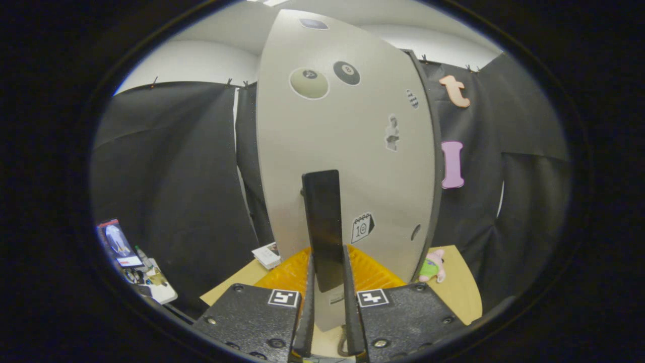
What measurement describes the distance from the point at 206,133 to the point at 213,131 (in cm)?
5.7

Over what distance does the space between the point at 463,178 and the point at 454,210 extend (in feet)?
0.727

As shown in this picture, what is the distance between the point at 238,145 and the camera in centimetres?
102.7

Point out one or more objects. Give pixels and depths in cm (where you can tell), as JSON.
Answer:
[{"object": "soft plush toy", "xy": [432, 267], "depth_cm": 43.1}, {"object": "cluttered side shelf", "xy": [146, 280]}, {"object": "orange ribbed mat", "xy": [375, 275]}, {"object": "small white box", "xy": [267, 255], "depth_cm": 66.5}, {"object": "cabinet door", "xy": [347, 151]}]

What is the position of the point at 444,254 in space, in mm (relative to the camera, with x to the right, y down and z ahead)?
(578, 402, 559)

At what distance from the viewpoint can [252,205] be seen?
1.086m

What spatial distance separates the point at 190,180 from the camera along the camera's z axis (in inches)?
29.12

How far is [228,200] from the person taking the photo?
0.960 meters

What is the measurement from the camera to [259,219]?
3.608 ft

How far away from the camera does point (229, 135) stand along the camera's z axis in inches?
37.42

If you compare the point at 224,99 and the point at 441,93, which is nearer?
the point at 441,93

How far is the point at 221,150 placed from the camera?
0.917 meters

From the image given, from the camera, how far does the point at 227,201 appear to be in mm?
949

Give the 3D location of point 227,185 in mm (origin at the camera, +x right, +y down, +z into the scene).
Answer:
(-683, 17, 956)

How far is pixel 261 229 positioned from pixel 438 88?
1.640 m

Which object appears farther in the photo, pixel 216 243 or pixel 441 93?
pixel 216 243

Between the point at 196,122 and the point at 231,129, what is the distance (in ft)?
0.961

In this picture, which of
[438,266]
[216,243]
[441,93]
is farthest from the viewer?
[216,243]
